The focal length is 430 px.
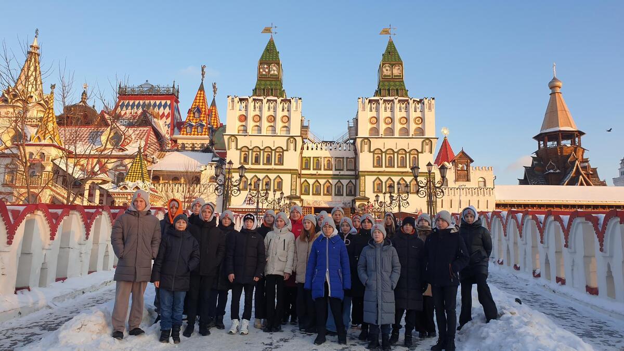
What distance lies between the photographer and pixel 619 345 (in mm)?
5754

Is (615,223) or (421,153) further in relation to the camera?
(421,153)

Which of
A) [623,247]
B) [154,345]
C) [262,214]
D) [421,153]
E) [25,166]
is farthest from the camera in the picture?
[421,153]

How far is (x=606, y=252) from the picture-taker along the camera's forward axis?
26.8 feet

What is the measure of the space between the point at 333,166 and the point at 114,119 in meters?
29.0

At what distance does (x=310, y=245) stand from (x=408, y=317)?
173 cm

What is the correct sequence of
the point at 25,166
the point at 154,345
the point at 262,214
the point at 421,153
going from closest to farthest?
the point at 154,345 < the point at 25,166 < the point at 262,214 < the point at 421,153

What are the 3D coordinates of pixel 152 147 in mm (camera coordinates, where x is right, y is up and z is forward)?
(-17089, 3001, 45500)

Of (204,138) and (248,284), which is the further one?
(204,138)

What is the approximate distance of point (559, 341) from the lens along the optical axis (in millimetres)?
4941

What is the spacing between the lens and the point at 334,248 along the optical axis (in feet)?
19.5

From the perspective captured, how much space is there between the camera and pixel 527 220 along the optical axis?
42.0 ft

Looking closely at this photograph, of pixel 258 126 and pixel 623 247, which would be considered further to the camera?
pixel 258 126

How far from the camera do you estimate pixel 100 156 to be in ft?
57.1

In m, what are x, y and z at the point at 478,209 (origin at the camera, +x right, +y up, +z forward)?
(16.25, -3.29, 41.50)

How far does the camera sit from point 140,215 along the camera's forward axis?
566 centimetres

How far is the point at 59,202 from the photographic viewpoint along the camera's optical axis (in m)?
31.8

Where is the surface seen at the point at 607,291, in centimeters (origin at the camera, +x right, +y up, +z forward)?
(562, -222, 810)

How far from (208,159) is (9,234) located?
39536mm

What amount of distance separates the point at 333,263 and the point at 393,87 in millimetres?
41706

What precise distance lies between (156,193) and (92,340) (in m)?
30.9

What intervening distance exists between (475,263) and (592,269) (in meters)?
4.78

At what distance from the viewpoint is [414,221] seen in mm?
6340
